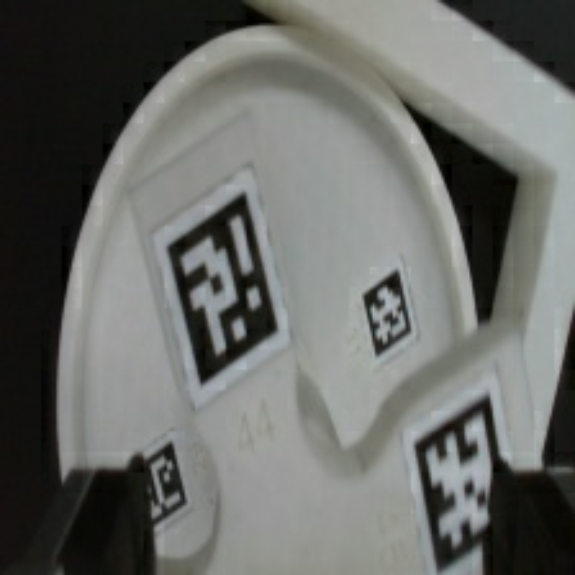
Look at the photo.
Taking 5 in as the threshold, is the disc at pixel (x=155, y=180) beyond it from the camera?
Nope

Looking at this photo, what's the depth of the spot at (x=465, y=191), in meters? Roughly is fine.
Roughly 0.21 m.

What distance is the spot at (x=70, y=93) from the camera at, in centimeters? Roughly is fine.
Maybe 19 cm.

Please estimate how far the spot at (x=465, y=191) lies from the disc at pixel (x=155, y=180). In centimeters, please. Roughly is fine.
That's roughly 17 cm.

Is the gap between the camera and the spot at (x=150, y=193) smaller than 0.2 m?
Yep

